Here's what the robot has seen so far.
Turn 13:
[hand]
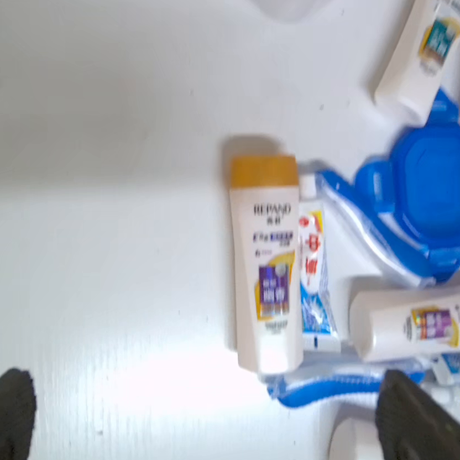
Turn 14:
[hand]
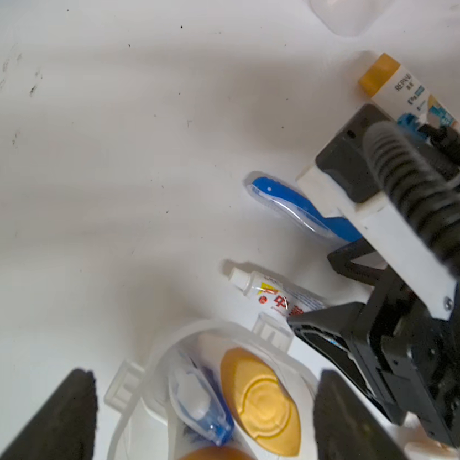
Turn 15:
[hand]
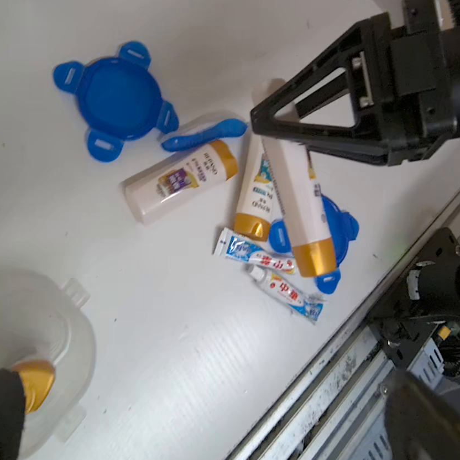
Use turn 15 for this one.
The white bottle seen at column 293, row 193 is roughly 2.7cm across.
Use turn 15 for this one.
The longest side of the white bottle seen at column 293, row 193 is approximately 9.1cm.
